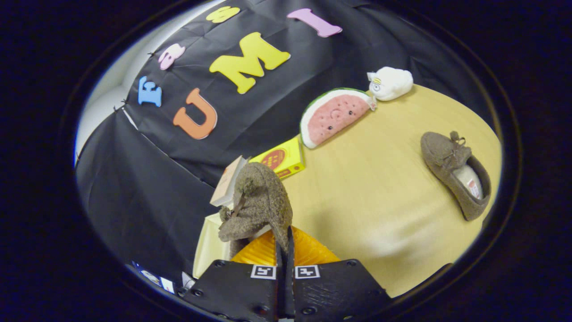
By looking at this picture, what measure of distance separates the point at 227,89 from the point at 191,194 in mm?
898

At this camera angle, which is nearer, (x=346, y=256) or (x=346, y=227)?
(x=346, y=256)

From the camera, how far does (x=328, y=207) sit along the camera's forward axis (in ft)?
1.139

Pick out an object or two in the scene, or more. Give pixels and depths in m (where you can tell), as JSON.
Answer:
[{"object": "watermelon plush", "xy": [332, 116], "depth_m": 0.451}, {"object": "wooden table", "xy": [379, 192], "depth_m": 0.277}, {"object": "white plush", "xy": [390, 84], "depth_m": 0.326}, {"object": "beige box", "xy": [229, 180], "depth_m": 0.582}, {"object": "brown fuzzy shoe", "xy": [262, 203]}, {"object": "pale yellow panel", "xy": [206, 246]}]

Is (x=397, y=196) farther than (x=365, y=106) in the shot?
No

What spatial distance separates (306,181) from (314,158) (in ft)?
0.336

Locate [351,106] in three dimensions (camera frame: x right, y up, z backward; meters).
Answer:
(0.207, 0.220, -0.424)

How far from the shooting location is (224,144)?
2.803 ft

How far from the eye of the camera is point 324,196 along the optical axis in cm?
38.3

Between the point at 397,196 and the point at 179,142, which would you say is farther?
the point at 179,142

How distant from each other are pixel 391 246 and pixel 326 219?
0.187 metres

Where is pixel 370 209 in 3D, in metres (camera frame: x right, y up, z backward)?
(0.178, -0.118, -0.267)

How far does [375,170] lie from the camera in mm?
319

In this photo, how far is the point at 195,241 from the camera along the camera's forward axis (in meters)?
0.755

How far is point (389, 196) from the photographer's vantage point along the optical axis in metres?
0.253

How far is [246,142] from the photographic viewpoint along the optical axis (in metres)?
0.850

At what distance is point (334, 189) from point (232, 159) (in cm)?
77.0

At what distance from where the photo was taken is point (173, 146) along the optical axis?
831mm
